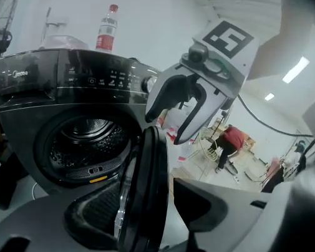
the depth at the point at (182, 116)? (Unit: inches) About 58.1 inches from the camera.
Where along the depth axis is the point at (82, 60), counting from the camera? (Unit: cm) 16.6 centimeters or so.
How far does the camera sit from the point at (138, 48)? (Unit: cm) That's 87.8 centimeters.
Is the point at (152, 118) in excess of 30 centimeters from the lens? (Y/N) N
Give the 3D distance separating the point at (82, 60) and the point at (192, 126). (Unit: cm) 28.0 centimeters or so.
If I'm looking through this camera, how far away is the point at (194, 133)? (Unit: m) Depth: 0.122 meters.
